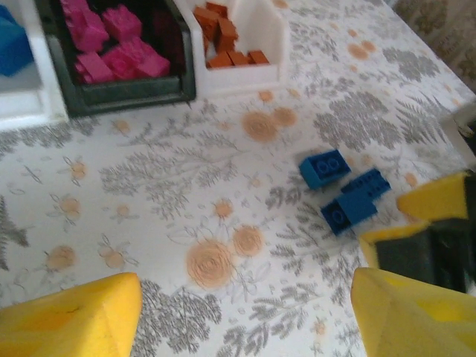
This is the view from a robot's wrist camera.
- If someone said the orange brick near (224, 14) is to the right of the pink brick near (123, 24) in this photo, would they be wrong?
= no
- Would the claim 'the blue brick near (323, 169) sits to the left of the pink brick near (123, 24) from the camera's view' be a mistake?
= yes
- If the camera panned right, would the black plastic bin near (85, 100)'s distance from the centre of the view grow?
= yes
